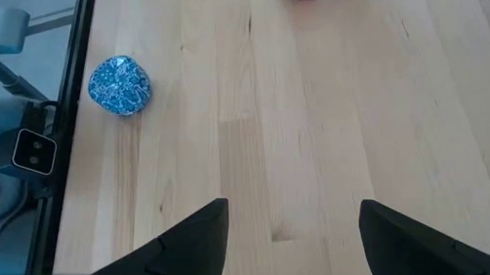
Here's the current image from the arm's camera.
hand lateral shift for the small round blue-patterned pot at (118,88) - Left by 17.0 centimeters.
the small round blue-patterned pot vertical misalignment, end effector frame - Up by 0.9 centimeters.
the small round blue-patterned pot ahead of fingertips along the tool axis - 24.3 centimeters.
